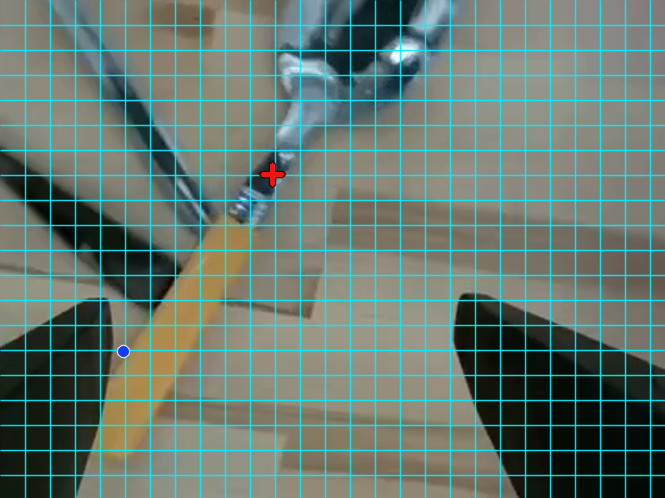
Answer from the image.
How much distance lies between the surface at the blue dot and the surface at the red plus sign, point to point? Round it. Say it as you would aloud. Eight centimetres.
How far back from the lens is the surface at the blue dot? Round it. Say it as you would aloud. Eighteen centimetres.
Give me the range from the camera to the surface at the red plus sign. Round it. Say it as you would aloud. Seventeen centimetres.
